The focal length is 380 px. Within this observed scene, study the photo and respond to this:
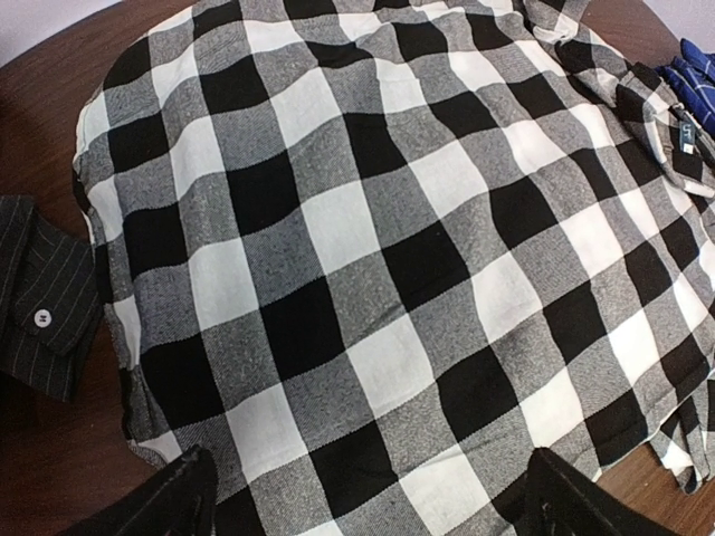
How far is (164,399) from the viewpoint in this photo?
156 mm

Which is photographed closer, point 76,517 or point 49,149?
point 76,517

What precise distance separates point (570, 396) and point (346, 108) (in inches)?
8.39

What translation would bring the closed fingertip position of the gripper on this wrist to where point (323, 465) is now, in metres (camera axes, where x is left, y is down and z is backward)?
(0.023, 0.041, -0.081)

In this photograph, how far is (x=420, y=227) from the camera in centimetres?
21.0

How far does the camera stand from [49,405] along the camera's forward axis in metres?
0.163

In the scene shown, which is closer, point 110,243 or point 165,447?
point 165,447

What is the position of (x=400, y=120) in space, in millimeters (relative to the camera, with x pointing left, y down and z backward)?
(-22, -104, -229)

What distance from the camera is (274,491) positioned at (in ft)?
0.550

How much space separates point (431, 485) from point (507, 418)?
0.179 feet

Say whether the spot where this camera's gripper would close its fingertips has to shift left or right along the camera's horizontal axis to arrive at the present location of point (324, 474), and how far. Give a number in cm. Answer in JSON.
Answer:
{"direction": "left", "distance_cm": 2.2}

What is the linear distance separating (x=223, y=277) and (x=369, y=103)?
0.135 m

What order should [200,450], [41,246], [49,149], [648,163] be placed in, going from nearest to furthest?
[200,450] < [41,246] < [49,149] < [648,163]

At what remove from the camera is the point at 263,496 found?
0.166 m

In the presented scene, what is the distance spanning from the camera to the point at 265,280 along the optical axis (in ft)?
0.622

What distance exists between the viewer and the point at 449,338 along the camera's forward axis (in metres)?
0.195

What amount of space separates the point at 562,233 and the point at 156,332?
0.777 feet

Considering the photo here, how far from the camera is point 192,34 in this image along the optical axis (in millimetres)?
217

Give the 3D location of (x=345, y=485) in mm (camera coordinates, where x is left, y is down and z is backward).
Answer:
(11, 104, -172)

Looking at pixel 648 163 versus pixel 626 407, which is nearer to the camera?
pixel 626 407

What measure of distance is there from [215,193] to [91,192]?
0.095 metres

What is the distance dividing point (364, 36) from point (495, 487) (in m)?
0.307

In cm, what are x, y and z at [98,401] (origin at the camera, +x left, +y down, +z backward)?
(15.3, 6.9, -17.0)

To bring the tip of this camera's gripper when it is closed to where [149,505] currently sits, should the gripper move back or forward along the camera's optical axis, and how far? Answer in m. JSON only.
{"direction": "back", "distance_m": 0.033}

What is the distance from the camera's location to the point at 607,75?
26.6 centimetres

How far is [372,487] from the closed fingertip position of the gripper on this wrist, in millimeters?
96

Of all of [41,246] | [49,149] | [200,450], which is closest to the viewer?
[200,450]
